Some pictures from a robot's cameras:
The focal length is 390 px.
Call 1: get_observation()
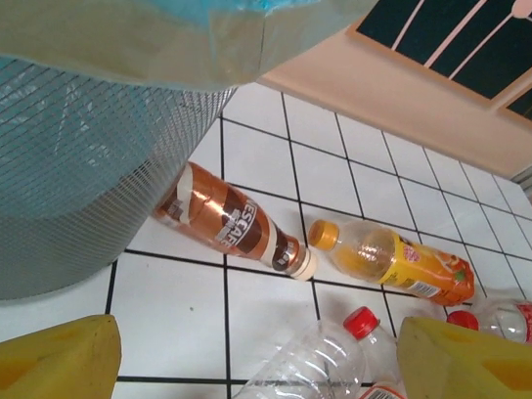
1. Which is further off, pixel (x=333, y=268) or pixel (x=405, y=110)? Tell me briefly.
It's pixel (x=405, y=110).
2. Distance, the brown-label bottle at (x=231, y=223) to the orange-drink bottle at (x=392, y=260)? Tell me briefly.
About 0.18 metres, straight-line.
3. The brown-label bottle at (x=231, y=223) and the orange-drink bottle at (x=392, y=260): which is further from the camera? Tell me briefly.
The orange-drink bottle is deeper.
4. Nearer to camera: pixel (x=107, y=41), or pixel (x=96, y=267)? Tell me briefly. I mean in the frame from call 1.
That's pixel (x=107, y=41).
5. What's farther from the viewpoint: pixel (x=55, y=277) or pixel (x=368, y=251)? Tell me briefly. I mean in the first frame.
Pixel (x=368, y=251) is the farther one.
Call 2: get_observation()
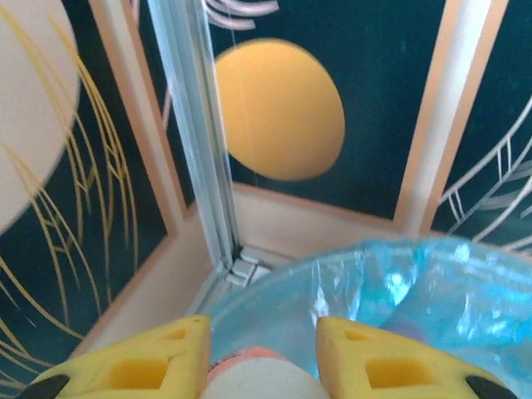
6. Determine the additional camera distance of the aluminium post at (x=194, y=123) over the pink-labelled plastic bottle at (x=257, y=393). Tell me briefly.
Close to 0.37 metres.
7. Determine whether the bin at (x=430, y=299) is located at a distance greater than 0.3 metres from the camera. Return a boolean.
false
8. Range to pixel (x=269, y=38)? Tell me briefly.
It's about 0.37 metres away.
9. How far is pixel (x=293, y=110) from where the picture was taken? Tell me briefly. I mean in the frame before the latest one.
It's 0.57 metres away.
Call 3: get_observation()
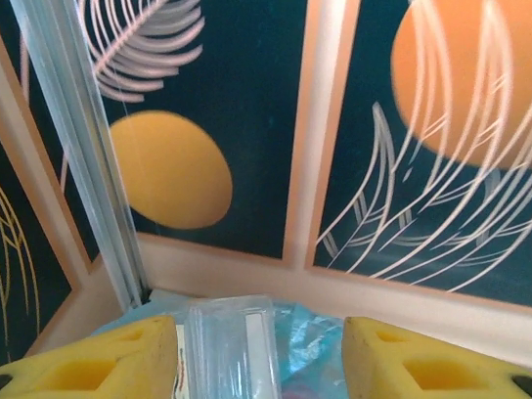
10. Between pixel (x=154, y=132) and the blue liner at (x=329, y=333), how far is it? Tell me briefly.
Roughly 0.29 metres.
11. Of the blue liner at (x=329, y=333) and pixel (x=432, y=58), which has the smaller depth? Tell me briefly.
The blue liner at (x=329, y=333) is closer to the camera.
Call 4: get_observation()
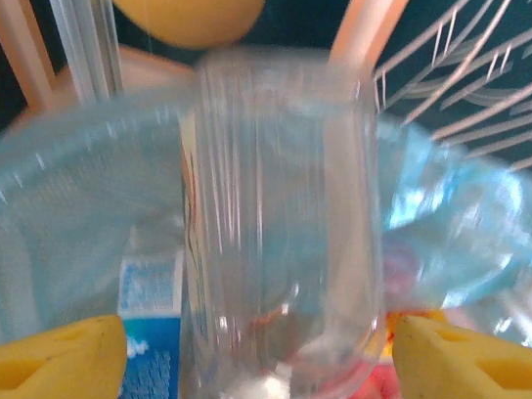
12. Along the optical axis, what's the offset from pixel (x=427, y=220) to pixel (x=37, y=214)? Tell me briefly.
Approximately -0.03 metres.
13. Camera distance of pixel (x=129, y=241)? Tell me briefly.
0.16 metres from the camera.
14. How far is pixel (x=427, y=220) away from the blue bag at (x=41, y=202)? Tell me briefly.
Looks like 0.15 metres.
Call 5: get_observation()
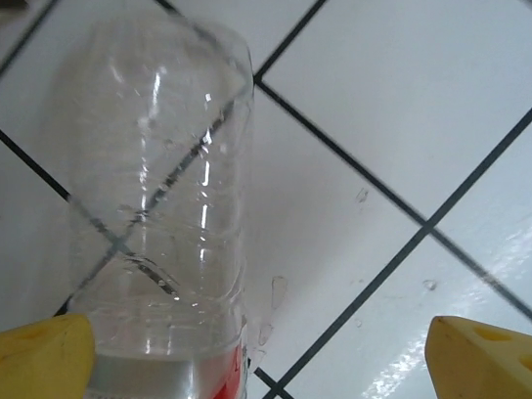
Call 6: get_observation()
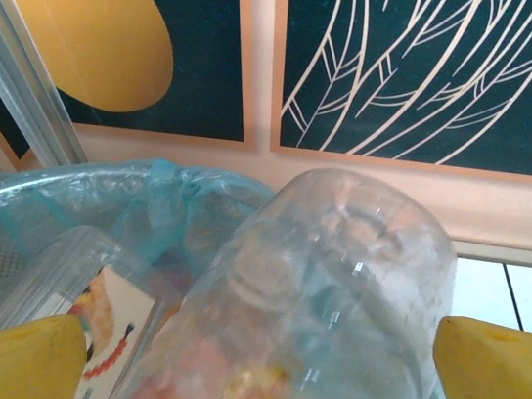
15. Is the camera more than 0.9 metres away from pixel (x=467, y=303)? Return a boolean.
false
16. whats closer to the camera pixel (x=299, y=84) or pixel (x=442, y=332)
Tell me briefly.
Pixel (x=442, y=332) is in front.
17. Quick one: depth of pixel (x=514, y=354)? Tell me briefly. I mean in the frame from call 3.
Estimated at 0.55 metres.
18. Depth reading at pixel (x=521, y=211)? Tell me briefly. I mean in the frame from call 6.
Looks like 0.47 metres.
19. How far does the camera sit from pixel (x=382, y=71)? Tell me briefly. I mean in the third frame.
It's about 0.34 metres away.
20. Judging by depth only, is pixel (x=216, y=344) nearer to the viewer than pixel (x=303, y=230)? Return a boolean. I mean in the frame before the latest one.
true
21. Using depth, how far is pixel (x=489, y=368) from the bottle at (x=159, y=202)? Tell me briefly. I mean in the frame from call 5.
About 0.14 metres, straight-line.
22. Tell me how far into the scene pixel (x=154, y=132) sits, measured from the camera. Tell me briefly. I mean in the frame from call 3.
It's 0.43 metres away.
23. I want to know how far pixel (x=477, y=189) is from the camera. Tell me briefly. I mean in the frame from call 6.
Roughly 0.45 metres from the viewpoint.
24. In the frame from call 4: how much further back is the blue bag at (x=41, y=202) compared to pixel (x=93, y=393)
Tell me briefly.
Something like 0.06 metres.
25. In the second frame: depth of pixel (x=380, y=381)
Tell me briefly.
About 0.07 metres from the camera.
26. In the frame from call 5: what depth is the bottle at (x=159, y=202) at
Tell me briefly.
Close to 0.18 metres.
